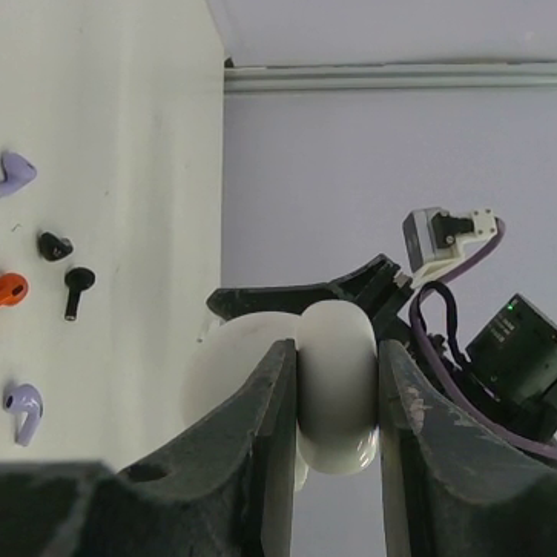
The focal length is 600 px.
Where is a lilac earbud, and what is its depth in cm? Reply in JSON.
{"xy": [19, 169], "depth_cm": 29.7}
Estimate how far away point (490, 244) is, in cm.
43.1
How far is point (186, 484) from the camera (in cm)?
6.7
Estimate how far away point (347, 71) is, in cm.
90.8
